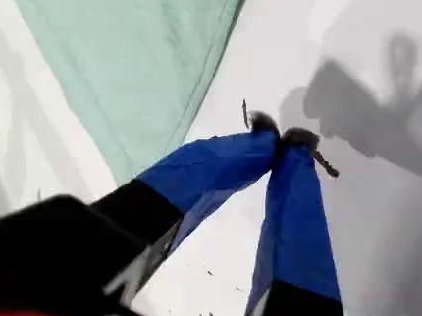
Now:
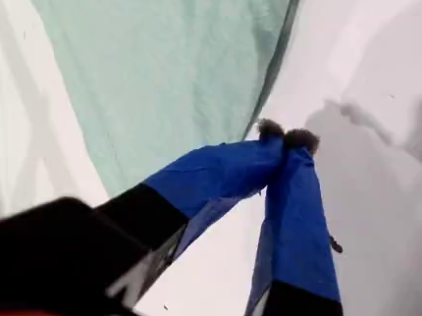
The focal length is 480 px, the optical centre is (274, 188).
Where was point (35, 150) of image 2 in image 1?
[19, 114]
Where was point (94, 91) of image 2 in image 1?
[65, 41]
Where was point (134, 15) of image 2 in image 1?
out of view
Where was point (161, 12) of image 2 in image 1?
out of view
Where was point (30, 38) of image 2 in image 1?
out of view
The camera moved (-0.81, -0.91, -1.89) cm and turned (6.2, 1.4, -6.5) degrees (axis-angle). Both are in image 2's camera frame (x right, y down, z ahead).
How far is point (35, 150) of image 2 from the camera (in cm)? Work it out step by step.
Same point in image 1: (19, 114)
Lens distortion: small
Without the rotation = (19, 114) rotated by (-6.2, -1.4, 6.5) degrees = (15, 137)
Shift in x = 15 - 35 = -20 px
Pixels from centre = 15 - 274 = -259 px
Depth = (focal length * move right - pixels from centre * move ahead) / shift = (480 * (-0.81) - (-259) * (-1.89)) / (-20) = (-388.8 - 489.51) / (-20) = -878.31 / (-20) = 43.9 cm
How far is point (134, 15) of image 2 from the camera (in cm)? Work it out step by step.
Same point in image 1: out of view, so can't triangulate
Depth: about 32.8 cm
